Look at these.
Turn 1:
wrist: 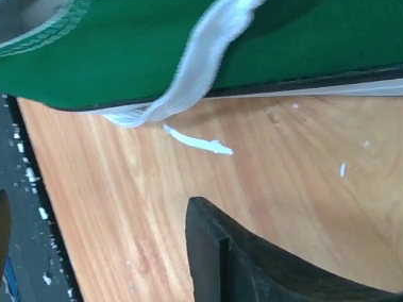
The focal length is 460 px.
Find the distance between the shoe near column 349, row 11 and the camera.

0.108 m

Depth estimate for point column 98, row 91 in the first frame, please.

0.156 m

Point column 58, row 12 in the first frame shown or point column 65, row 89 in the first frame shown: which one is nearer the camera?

point column 58, row 12 in the first frame shown

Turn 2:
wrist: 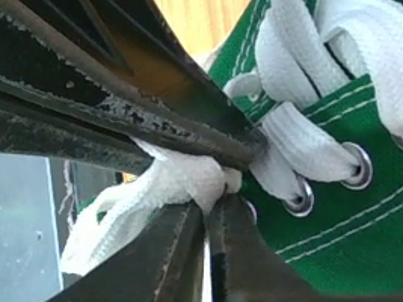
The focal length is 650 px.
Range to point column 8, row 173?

0.611 m

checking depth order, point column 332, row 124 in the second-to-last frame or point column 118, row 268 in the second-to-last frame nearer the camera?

point column 332, row 124 in the second-to-last frame

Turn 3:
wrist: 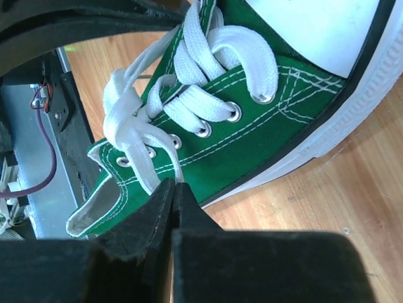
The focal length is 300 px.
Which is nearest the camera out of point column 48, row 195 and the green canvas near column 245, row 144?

the green canvas near column 245, row 144

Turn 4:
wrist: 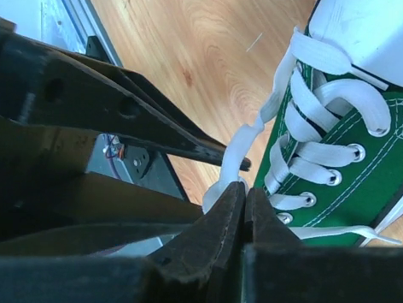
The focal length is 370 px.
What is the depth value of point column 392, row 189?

0.165 m

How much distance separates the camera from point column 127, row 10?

0.426 m

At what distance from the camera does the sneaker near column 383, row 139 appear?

0.151 m

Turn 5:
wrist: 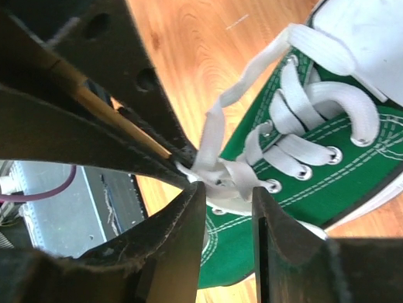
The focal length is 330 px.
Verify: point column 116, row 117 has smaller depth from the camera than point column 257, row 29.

yep

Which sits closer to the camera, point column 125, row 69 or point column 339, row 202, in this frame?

point column 125, row 69

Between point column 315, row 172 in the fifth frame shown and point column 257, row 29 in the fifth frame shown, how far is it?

0.114 m

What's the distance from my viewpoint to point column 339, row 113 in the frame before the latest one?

0.162 m

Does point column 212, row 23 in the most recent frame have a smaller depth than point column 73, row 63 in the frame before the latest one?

nope

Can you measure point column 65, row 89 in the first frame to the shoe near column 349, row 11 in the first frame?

0.096 m

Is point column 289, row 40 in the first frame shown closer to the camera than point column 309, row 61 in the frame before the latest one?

yep

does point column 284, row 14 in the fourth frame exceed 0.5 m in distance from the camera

nope

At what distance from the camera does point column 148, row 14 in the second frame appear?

0.145 m

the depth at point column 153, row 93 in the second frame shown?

0.125 m

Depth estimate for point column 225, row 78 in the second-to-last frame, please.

0.303 m

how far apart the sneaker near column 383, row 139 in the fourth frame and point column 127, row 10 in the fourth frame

0.353 m

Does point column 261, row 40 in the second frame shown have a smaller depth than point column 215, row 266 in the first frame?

nope

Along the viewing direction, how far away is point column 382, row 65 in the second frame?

0.111 m

